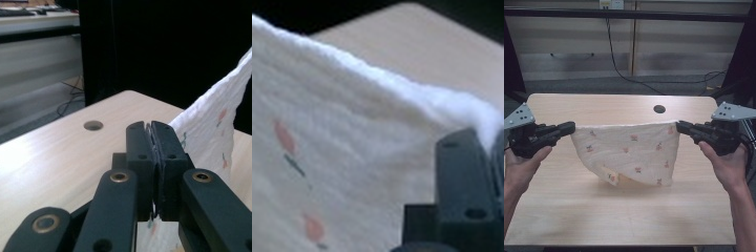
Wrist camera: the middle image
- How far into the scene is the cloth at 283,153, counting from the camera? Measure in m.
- 0.19 meters or so.
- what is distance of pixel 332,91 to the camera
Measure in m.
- Around 0.16 meters.
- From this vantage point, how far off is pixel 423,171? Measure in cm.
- 15 centimeters or so.
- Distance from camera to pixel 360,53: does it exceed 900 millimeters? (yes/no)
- no
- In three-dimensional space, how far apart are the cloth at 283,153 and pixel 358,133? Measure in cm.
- That's roughly 4 centimeters.
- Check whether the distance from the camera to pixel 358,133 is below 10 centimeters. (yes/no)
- no
